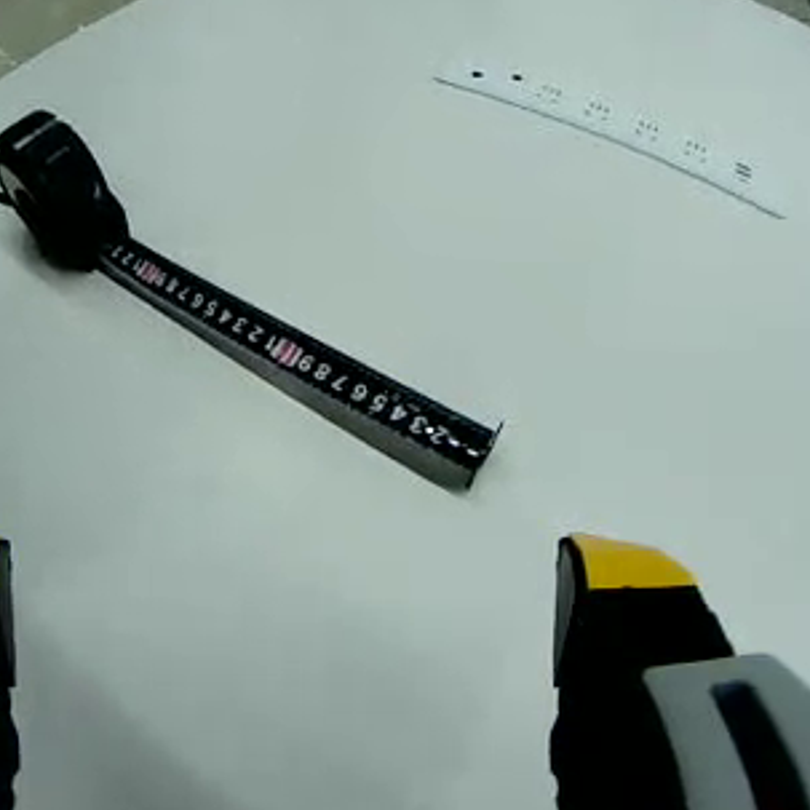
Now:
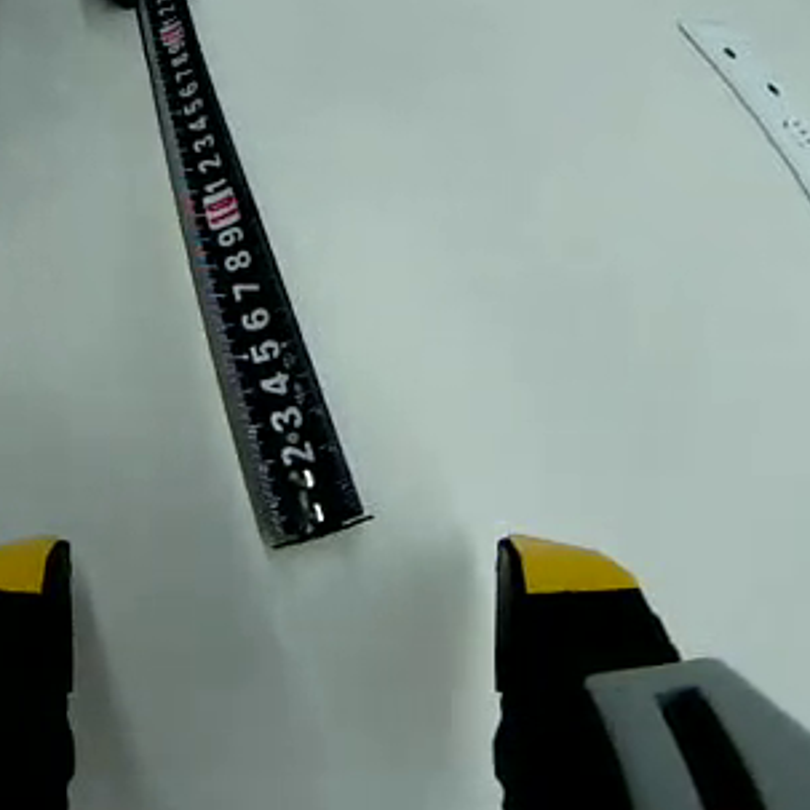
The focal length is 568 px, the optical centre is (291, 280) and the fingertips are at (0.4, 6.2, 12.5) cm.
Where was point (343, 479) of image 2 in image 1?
[471, 427]
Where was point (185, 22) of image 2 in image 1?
[153, 258]
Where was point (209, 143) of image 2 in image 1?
[244, 322]
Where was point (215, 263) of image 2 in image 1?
[311, 381]
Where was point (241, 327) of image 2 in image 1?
[355, 401]
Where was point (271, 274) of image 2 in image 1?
[350, 364]
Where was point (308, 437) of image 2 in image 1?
[437, 423]
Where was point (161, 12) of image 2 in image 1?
[124, 261]
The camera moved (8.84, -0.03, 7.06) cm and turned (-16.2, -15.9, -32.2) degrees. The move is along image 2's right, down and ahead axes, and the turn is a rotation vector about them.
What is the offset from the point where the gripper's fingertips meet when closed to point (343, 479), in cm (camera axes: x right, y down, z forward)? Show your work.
Match in image 1: (471, 427)
Lens distortion: small
With the camera's turn undone = (471, 427) rotated by (16.2, 15.9, 32.2) degrees = (568, 399)
Parallax in x = 568 − 343 = 225 px
Pixels from centre = 568 − 291 = 277 px
Depth = (focal length × move right − pixels from centre × move ahead) / parallax = (568 × 8.84 − 277 × 7.06) / 225 = (5021.12 − 1955.62) / 225 = 3065.5 / 225 = 13.6 cm
Right of the camera ≈ 1.3 cm
Down from the camera ≈ 5.0 cm
Offset = (right, down, depth) − fingertips = (1.3, 5.0, 13.6) − (0.4, 6.2, 12.5) = (0.9, -1.2, 1.1) cm
Between the fingers? maybe
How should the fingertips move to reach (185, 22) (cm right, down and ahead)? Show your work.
Match in image 1: (153, 258)
Lens distortion: noticeable, but triangulation still works here
With the camera's turn undone = (153, 258) rotated by (16.2, 15.9, 32.2) degrees = (383, 70)
Parallax in x = 383 − 185 = 198 px
Pixels from centre = 383 − 291 = 92 px
Depth = (focal length × move right − pixels from centre × move ahead) / parallax = (568 × 8.84 − 92 × 7.06) / 198 = (5021.12 − 649.52) / 198 = 4371.6 / 198 = 22.1 cm
Right of the camera ≈ -4.5 cm
Down from the camera ≈ -11.0 cm
Offset = (right, down, depth) − fingertips = (-4.5, -11.0, 22.1) − (0.4, 6.2, 12.5) = (-4.9, -17.2, 9.6) cm
Between the fingers? no
